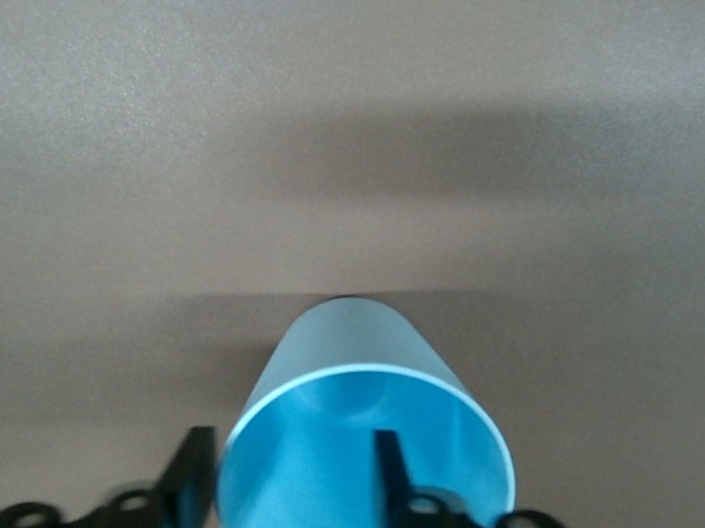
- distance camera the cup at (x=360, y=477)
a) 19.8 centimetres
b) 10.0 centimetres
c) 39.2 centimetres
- a
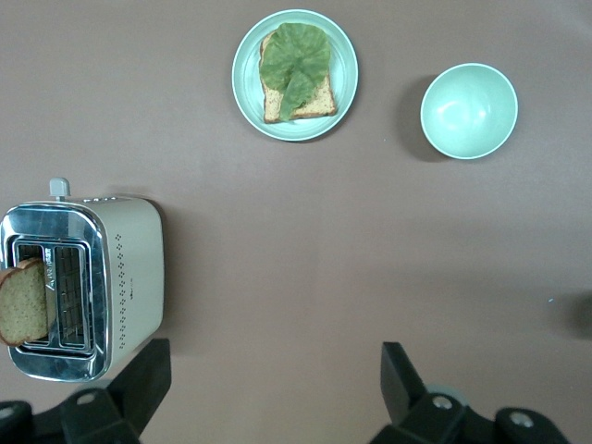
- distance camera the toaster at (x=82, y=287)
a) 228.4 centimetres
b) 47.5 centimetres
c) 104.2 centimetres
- b
